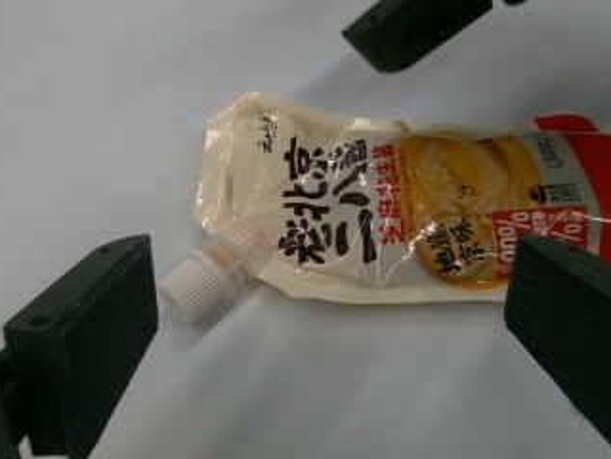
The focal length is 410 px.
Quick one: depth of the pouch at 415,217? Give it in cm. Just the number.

14.1

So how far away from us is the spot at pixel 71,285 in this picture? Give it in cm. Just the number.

7.3

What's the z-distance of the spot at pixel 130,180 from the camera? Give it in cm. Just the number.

16.6

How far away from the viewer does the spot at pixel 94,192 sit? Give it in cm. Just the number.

16.2

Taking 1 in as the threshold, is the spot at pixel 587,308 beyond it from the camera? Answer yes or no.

yes

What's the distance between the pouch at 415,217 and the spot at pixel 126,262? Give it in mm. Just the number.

94

